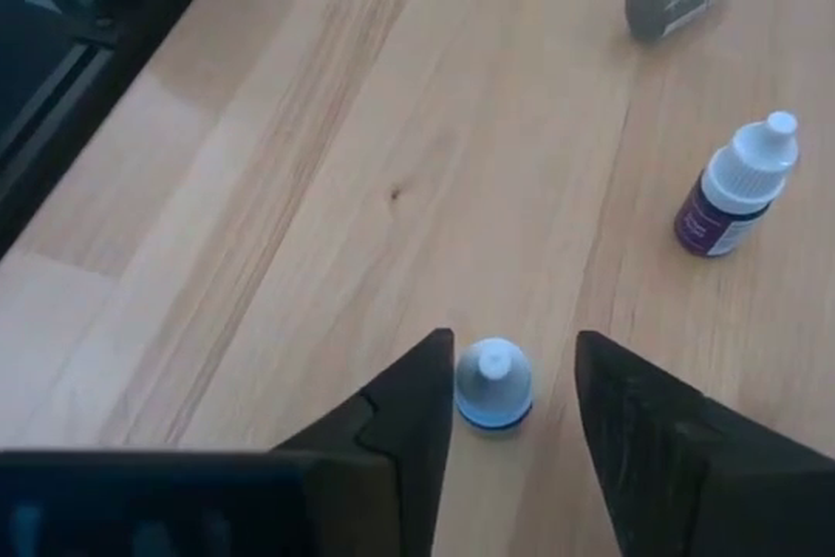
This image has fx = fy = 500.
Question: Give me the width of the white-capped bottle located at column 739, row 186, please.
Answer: 1.7 centimeters wide.

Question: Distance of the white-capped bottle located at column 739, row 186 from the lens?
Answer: 11.7 centimeters, roughly.

